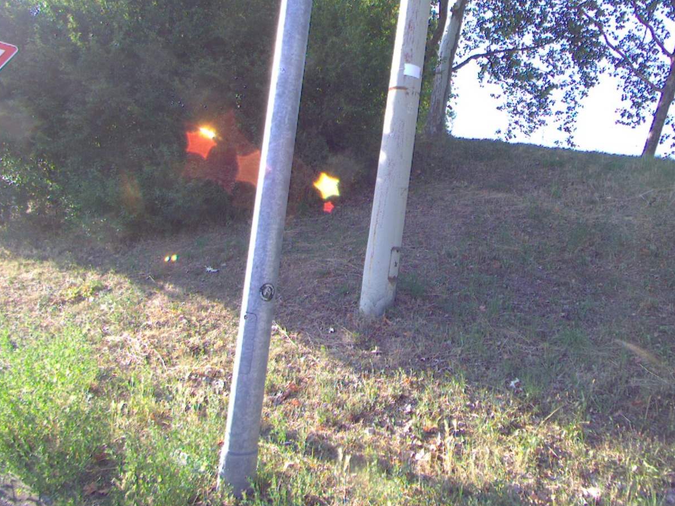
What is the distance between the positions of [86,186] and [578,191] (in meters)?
7.97

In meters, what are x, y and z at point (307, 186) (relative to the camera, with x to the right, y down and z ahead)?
(-0.49, -1.07, 9.44)

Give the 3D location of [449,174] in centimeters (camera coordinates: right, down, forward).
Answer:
(234, -155, 1128)

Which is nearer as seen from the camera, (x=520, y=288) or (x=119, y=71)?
(x=520, y=288)

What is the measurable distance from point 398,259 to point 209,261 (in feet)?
10.1

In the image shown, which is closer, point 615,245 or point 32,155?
point 615,245

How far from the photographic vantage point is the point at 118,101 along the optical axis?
883cm

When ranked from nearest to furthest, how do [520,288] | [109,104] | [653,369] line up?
1. [653,369]
2. [520,288]
3. [109,104]

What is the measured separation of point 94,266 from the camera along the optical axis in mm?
8526

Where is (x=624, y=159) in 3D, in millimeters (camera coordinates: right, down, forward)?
(6000, -1879, 10965)

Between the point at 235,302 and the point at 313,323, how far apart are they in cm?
118

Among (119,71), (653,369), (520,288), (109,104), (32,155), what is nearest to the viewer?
(653,369)

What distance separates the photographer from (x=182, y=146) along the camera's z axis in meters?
9.73

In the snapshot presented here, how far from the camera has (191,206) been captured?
28.5ft

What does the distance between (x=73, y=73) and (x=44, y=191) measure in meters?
2.88

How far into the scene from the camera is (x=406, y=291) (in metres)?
6.09

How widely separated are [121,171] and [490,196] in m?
6.29

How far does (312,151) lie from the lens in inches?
388

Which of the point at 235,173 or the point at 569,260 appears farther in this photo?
the point at 235,173

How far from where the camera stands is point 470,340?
503 centimetres

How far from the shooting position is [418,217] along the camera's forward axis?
352 inches

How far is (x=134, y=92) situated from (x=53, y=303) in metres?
3.79

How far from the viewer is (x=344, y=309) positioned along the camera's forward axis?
5870 mm
